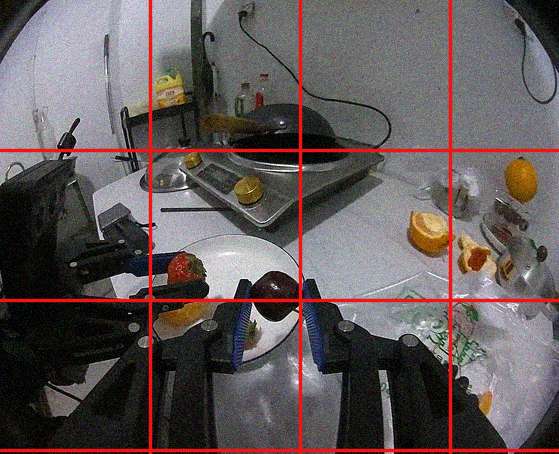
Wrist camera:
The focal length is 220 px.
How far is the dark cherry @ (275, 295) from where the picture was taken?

Approximately 110 millimeters.

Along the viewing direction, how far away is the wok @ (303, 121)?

Approximately 459 millimeters.

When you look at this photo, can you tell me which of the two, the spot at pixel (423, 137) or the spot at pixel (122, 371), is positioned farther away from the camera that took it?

The spot at pixel (423, 137).

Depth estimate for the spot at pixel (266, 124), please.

Approximately 433 millimeters.

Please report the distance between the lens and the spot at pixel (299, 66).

Approximately 584 millimeters.

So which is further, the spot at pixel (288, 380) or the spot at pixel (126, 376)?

The spot at pixel (288, 380).

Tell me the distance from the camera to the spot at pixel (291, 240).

Approximately 343 millimeters.

